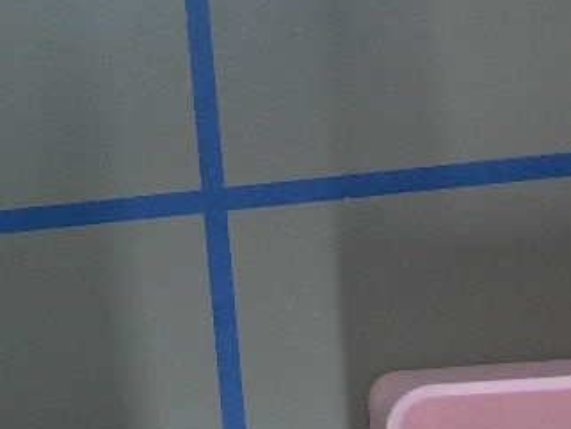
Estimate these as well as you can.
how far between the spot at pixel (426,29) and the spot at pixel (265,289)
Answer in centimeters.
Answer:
I'd say 12.8 cm.
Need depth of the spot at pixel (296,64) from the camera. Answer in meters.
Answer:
The camera is 0.359 m from the spot at pixel (296,64).
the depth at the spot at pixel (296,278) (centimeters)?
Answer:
35.3 cm, roughly.
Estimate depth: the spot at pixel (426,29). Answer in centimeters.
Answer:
Somewhere near 36.2 cm.
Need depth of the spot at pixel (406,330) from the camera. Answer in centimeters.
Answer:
35.3 cm from the camera.
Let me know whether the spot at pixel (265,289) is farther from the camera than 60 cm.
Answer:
Nope.
